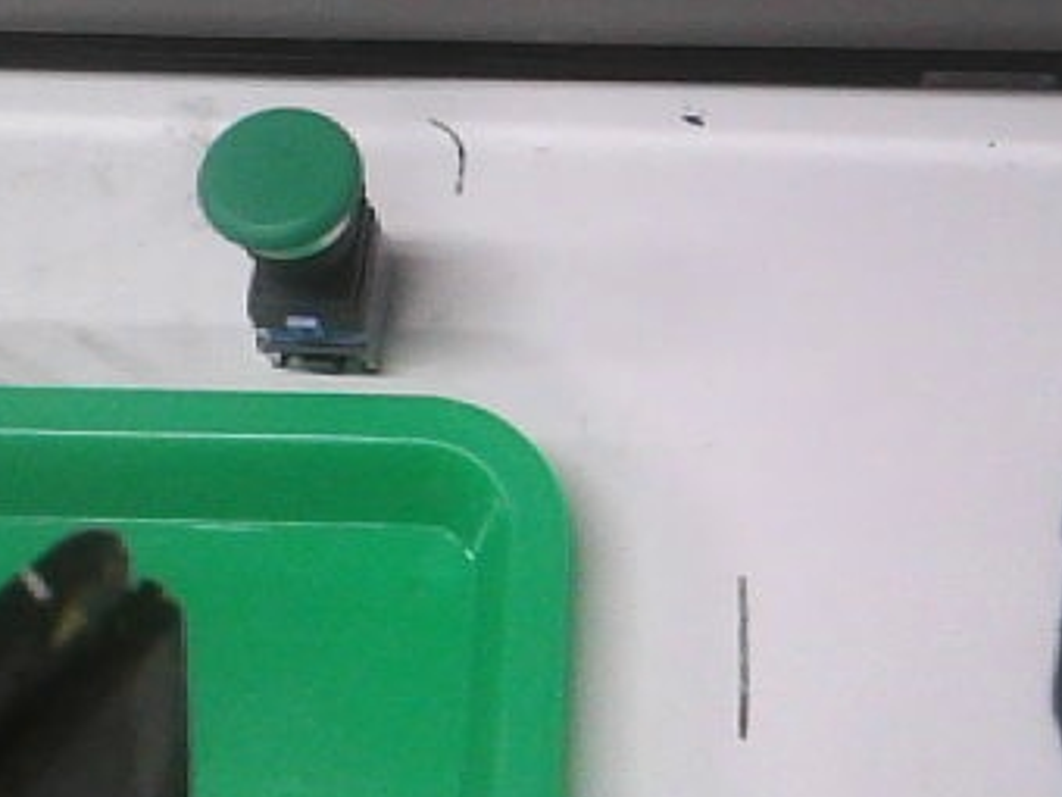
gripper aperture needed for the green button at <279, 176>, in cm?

Approximately 3.6 centimeters.

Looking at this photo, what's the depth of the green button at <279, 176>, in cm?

I'd say 35.2 centimeters.

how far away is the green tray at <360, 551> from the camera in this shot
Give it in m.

0.382 meters or so.

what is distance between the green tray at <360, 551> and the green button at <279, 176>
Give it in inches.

Close to 3.9 inches.

